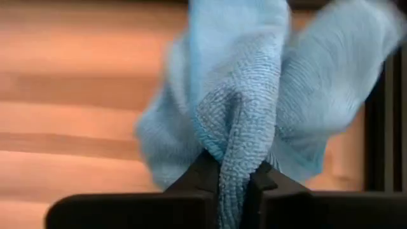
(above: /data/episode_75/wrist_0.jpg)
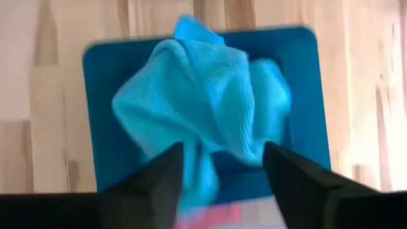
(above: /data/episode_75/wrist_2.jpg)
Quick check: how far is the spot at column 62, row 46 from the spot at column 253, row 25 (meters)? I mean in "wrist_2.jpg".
about 0.266 metres
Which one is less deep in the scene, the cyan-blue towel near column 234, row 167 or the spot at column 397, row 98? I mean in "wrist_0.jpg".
the cyan-blue towel near column 234, row 167
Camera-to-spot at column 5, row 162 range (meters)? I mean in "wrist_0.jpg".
about 0.195 metres
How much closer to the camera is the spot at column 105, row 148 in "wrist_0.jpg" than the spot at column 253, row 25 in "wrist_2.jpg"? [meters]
0.104 metres
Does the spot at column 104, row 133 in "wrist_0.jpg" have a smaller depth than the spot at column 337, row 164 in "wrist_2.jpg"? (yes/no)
yes
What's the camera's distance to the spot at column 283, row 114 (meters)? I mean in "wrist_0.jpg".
about 0.105 metres
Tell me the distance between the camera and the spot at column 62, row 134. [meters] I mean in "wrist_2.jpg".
about 0.275 metres
